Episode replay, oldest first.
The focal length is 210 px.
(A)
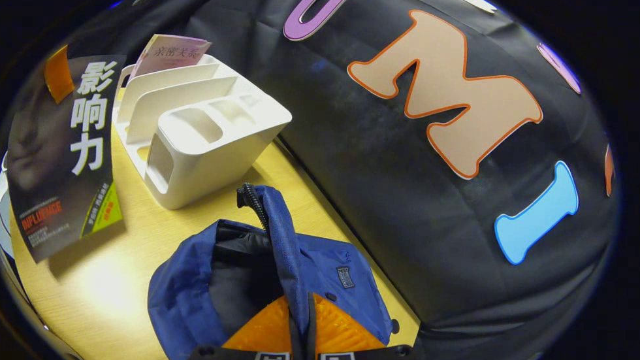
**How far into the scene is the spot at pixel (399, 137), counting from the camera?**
It's about 16.4 inches away.

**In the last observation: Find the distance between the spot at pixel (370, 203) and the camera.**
About 19.9 inches.

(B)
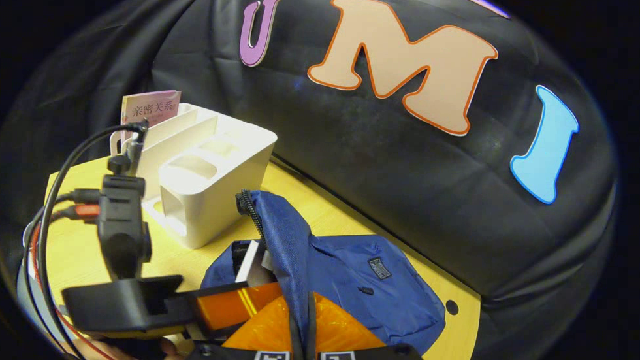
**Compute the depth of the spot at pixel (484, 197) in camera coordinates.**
Estimated at 14.0 inches.

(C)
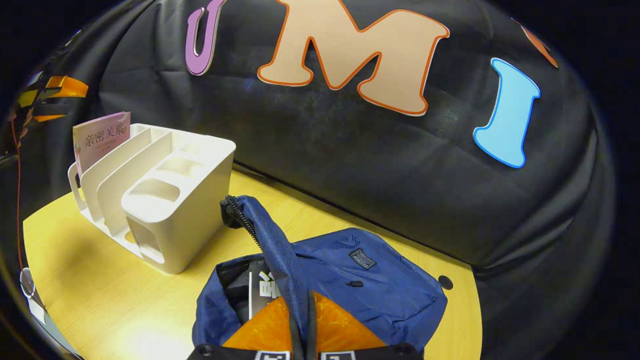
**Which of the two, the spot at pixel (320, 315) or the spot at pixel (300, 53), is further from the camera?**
The spot at pixel (300, 53) is the farther one.

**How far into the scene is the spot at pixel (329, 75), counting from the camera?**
Looks like 14.9 inches.

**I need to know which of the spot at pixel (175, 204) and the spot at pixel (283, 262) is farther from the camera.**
The spot at pixel (175, 204), I'd say.

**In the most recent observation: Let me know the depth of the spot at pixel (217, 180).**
Estimated at 13.4 inches.

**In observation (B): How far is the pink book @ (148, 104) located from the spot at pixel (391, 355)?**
It's about 23.0 inches.

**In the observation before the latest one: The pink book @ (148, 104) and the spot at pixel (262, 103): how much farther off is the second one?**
About 8.8 inches.

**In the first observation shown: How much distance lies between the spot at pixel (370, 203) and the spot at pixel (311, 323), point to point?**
My estimate is 17.3 inches.

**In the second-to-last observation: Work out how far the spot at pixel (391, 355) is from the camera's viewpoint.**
Its depth is about 2.1 inches.

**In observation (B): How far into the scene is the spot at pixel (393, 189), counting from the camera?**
The spot at pixel (393, 189) sits about 18.8 inches away.

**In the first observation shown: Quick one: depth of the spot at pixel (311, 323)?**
3.3 inches, roughly.

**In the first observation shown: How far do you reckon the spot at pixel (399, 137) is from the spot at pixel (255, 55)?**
My estimate is 20.2 inches.

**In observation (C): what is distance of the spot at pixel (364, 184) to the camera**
Roughly 19.6 inches.

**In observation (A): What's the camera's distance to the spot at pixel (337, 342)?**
Approximately 2.7 inches.

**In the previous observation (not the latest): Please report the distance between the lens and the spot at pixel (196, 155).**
12.2 inches from the camera.

